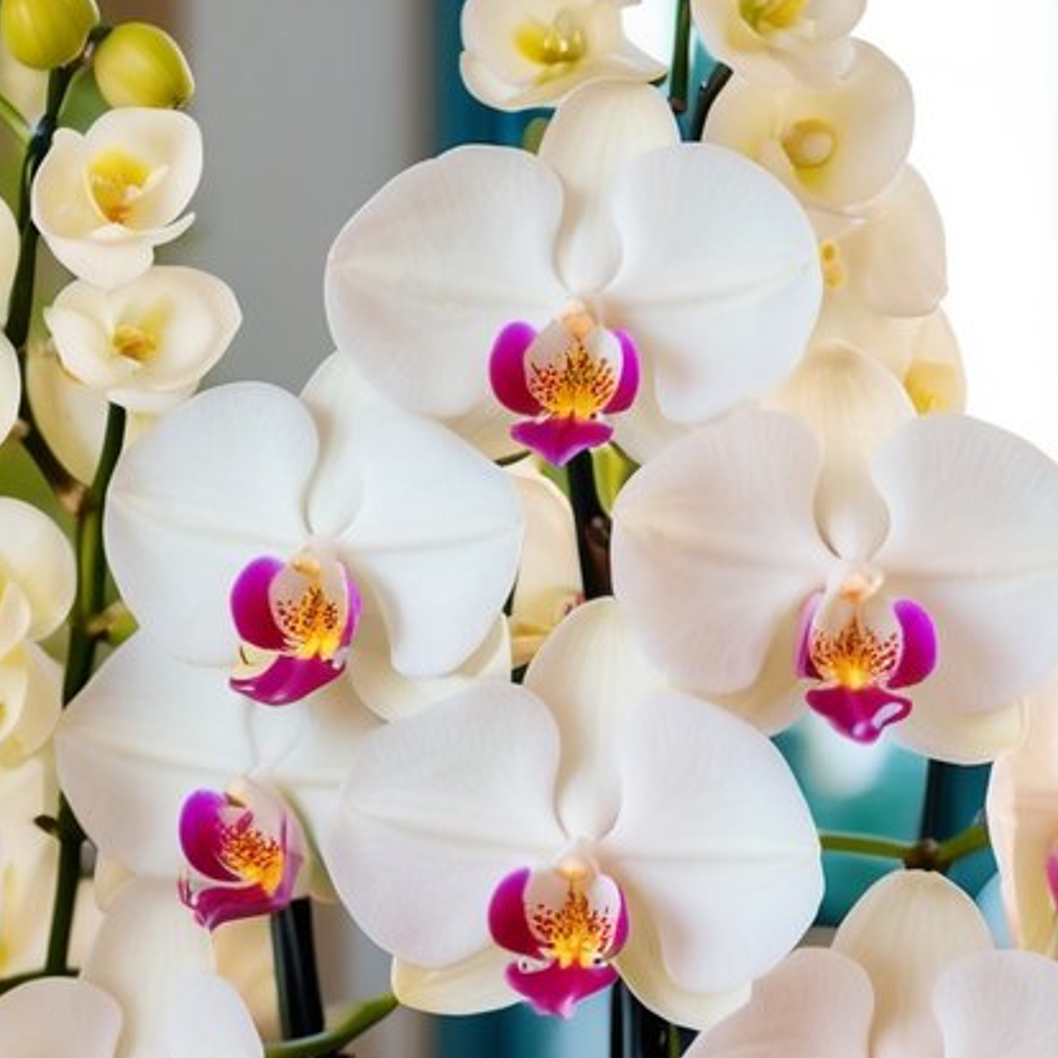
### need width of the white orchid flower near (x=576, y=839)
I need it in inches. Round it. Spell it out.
four inches

